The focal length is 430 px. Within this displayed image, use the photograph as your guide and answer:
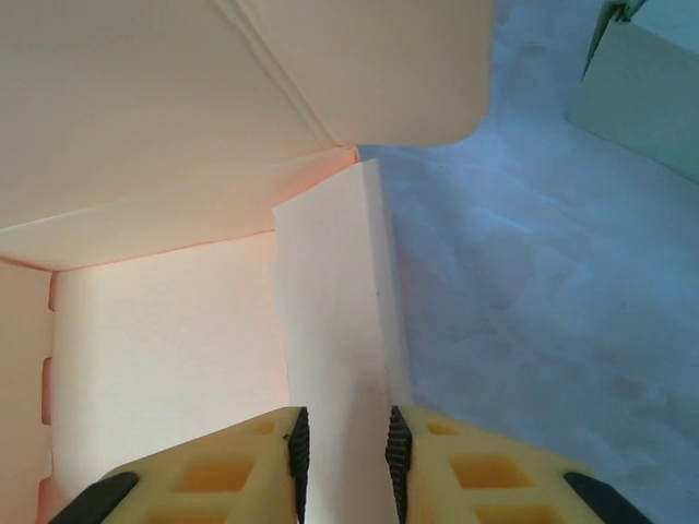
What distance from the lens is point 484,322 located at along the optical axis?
0.448 feet

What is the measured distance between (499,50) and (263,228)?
0.352ft

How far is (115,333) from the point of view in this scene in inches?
6.59

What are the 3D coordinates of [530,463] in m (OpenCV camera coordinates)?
(0.028, 0.030, 0.066)

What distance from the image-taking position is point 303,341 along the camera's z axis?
0.385ft

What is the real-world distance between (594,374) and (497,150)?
78 mm

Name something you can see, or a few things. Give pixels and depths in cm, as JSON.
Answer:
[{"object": "box", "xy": [329, 329], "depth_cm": 11.2}]

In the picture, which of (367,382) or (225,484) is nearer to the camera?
(225,484)

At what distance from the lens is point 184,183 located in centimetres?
11.3

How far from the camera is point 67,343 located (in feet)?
0.562

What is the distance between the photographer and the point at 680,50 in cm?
10.1

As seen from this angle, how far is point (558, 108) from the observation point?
0.145 meters

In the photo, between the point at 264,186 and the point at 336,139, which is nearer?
the point at 336,139

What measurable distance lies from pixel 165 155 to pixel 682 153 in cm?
14.2

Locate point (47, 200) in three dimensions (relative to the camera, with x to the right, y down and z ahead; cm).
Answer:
(-7.8, -1.7, 11.0)

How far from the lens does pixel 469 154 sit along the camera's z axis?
0.150m

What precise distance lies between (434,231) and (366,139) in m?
0.058

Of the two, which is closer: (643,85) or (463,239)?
(643,85)
